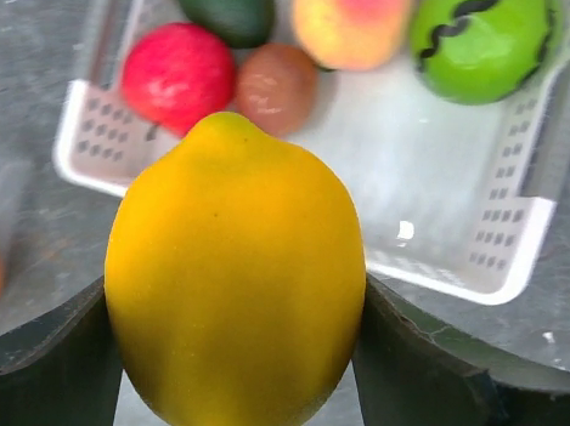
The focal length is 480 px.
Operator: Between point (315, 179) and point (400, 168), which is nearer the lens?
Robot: Point (315, 179).
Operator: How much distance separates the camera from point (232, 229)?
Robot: About 10.0 centimetres.
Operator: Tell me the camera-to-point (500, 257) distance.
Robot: About 28.2 centimetres.
